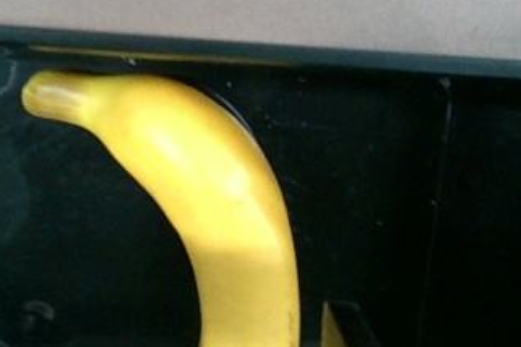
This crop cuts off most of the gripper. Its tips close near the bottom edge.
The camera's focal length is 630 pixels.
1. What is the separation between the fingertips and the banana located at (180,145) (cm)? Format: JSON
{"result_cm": 5.8}
